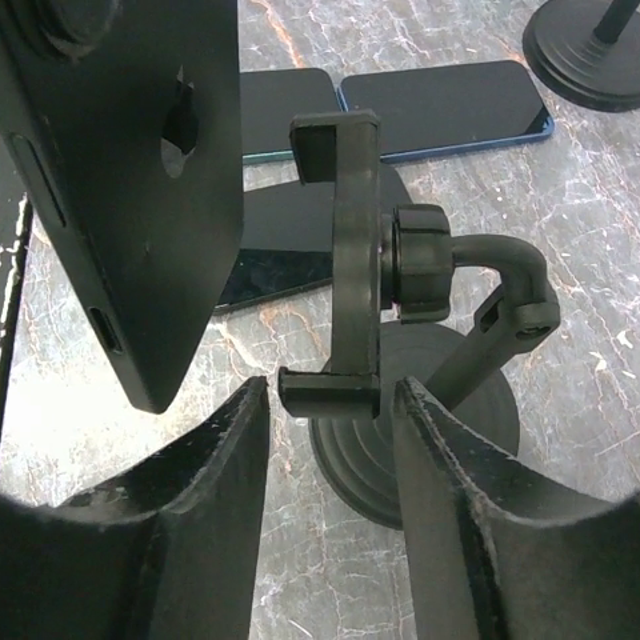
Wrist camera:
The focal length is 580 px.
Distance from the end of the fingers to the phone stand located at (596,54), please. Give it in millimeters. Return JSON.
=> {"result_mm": 406}
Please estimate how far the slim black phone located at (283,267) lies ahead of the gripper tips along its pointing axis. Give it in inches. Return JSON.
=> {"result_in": 6.1}
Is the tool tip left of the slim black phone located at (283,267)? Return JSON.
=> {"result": false}
